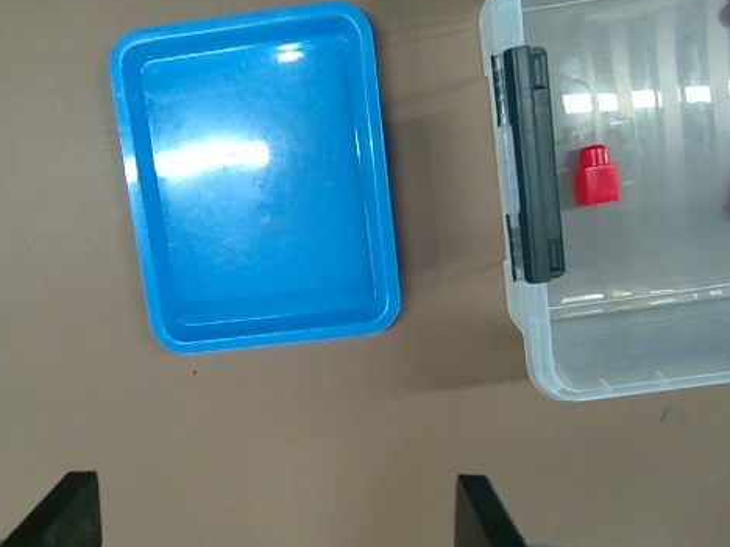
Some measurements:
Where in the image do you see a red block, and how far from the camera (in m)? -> [593, 176], 0.59 meters
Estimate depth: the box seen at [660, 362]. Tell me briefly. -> Estimated at 0.52 meters.
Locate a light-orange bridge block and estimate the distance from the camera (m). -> No light-orange bridge block in view, so I can't say.
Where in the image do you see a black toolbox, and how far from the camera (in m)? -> I'd need a view that shows the black toolbox, and this one doesn't.
